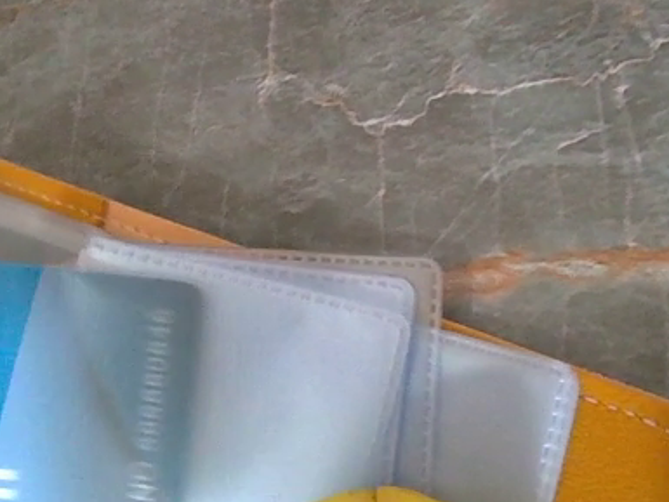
**Estimate depth: point [211, 449].**
about 9.7 cm

**depth check: point [296, 369] vs point [190, 212], which is farther**
point [190, 212]

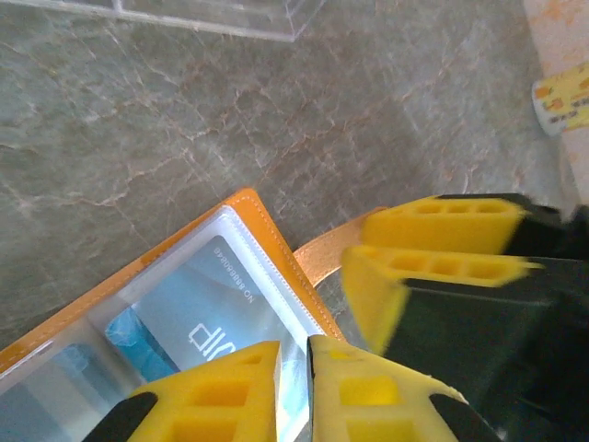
**Estimate depth: point [150, 96].**
about 15.1 cm

**depth check: point [20, 402] vs point [375, 229], which is farther**
point [375, 229]

